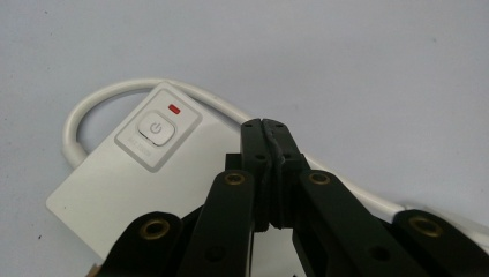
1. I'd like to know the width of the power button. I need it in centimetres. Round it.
approx. 2 centimeters
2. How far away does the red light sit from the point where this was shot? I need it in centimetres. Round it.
approx. 13 centimeters
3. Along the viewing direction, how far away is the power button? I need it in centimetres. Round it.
approx. 13 centimeters
